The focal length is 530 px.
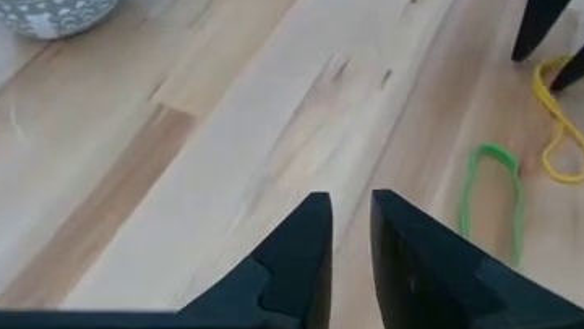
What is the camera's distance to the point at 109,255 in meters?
0.250

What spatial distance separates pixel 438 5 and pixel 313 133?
0.443 ft

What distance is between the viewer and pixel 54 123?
300mm

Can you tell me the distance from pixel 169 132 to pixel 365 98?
111 mm

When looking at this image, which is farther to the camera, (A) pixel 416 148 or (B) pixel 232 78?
(B) pixel 232 78

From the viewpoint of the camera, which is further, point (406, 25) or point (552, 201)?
point (406, 25)

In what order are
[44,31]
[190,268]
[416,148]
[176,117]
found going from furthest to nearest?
[44,31], [176,117], [416,148], [190,268]

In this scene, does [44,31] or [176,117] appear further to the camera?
[44,31]

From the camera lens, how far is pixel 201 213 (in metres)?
0.260

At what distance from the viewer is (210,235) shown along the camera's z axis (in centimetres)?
25.3

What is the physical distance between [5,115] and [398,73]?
0.230m

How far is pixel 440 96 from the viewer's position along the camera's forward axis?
0.293 m

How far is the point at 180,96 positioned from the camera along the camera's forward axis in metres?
0.307

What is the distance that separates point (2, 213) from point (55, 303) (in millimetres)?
63

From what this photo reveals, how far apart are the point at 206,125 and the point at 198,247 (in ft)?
0.241

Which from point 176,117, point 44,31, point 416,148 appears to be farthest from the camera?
point 44,31

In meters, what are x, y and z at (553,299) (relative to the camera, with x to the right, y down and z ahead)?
(0.032, 0.016, 0.064)

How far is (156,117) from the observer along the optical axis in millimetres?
298

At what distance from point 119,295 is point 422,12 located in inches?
9.71

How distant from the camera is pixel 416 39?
0.322m

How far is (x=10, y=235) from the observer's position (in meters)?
0.260

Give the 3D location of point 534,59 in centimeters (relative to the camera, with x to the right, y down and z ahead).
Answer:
(14.5, -6.3, 30.5)

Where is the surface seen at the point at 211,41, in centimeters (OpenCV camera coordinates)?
(-5.1, -7.9, 33.3)
